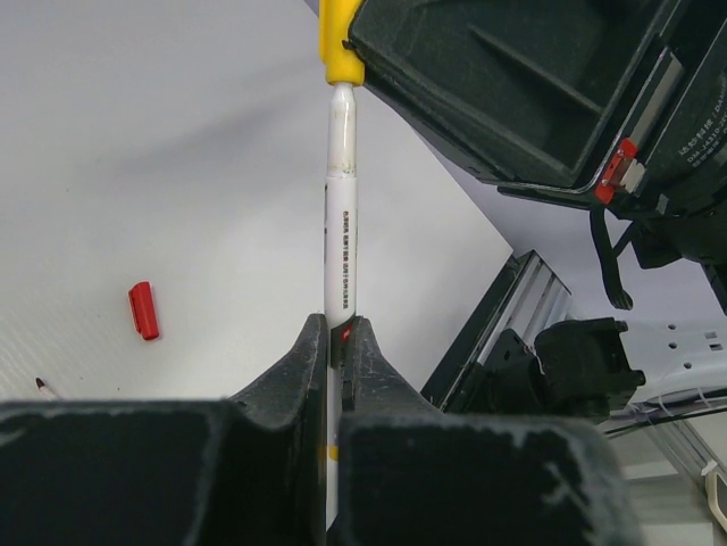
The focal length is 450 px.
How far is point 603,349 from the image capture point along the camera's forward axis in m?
0.377

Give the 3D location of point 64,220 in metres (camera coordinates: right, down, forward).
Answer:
(-0.214, -0.040, 0.315)

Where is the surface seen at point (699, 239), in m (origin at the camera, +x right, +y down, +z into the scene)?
(0.150, -0.016, 0.196)

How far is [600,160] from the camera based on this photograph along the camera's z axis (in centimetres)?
13.1

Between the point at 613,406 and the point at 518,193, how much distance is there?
1.000 ft

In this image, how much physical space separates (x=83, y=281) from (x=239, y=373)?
126 millimetres

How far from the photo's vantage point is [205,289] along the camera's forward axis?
354mm

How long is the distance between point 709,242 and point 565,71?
0.400 ft

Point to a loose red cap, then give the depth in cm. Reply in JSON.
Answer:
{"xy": [143, 311], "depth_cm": 31.2}

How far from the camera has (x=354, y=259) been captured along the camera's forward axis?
5.26 inches

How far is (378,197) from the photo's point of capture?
1.756 feet

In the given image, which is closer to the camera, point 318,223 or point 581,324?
point 581,324

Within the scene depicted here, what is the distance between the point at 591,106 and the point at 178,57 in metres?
0.444

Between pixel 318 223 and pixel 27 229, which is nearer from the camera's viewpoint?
pixel 27 229

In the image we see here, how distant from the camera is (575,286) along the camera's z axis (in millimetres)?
689

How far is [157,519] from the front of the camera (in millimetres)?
29

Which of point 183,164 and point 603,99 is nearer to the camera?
point 603,99

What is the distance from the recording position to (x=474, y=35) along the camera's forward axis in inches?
4.83
